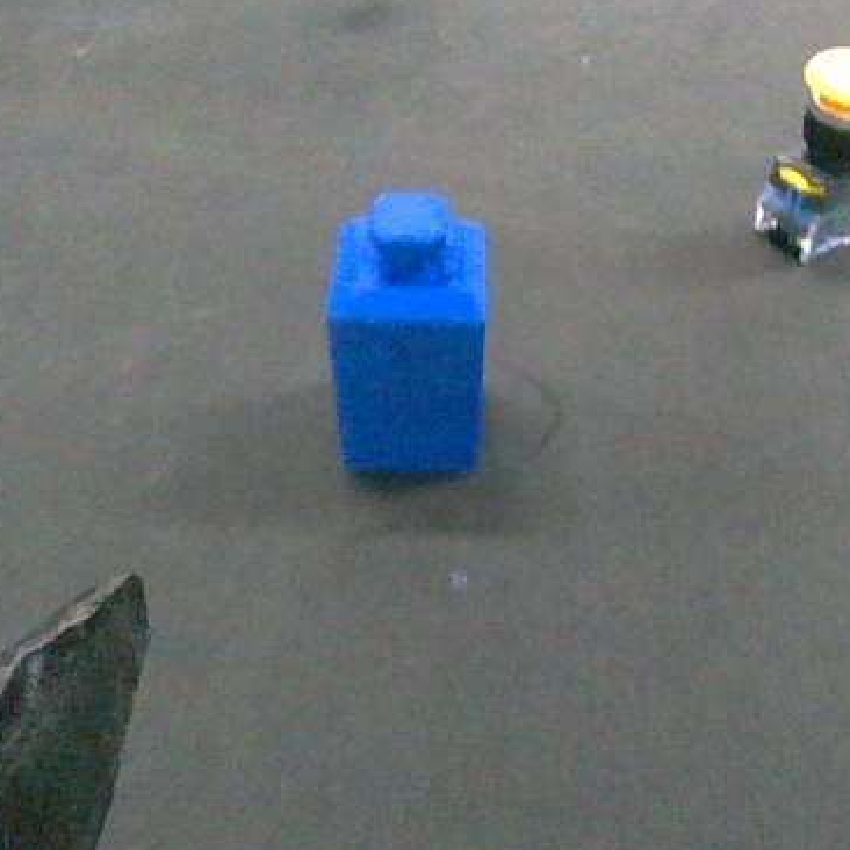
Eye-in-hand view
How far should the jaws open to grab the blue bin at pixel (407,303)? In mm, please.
~45 mm
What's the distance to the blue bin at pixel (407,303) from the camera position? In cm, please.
~27.2 cm
